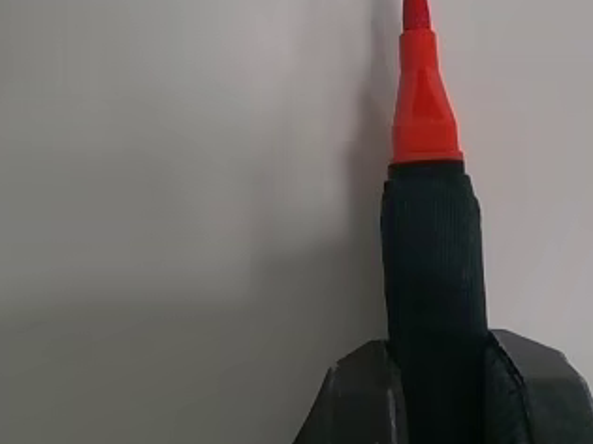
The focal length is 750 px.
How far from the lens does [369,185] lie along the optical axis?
11.6 cm

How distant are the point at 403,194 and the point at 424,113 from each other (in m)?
0.013

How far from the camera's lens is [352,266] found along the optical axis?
11.4 centimetres

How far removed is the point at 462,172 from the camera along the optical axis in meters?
0.096

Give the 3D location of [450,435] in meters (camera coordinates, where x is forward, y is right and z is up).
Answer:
(0.087, 0.019, -0.026)

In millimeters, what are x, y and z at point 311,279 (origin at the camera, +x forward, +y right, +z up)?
(113, 3, -9)

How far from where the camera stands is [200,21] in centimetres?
11.8

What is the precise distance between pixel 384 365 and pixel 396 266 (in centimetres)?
1.3

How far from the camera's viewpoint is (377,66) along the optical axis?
119 millimetres

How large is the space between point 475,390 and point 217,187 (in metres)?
0.049

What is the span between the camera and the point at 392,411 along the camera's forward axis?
0.075 m

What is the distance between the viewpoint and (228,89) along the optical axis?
0.117m

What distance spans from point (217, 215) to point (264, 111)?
0.018 meters

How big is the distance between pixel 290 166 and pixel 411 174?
0.026 m

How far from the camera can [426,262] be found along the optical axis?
0.092 m

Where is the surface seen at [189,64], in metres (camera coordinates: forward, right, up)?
(0.117, -0.016, 0.023)

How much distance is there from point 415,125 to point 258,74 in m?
0.030

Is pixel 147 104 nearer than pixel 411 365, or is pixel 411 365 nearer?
pixel 411 365

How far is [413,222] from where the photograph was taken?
9.3 cm
